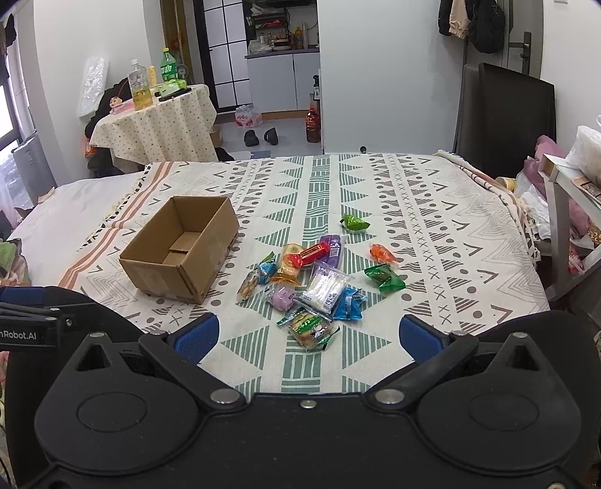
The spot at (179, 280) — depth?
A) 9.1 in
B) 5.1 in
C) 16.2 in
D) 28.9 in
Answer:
C
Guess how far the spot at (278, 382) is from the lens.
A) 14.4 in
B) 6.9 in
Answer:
A
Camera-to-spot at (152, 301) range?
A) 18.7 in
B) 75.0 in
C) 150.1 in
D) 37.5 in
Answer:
A
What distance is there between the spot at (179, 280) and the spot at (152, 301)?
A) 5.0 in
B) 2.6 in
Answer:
A
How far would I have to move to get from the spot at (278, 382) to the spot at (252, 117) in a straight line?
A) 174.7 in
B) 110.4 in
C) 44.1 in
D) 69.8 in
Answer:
B
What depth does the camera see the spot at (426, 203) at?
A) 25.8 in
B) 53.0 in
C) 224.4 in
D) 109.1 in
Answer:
A
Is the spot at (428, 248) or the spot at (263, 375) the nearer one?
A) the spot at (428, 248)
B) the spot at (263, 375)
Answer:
B
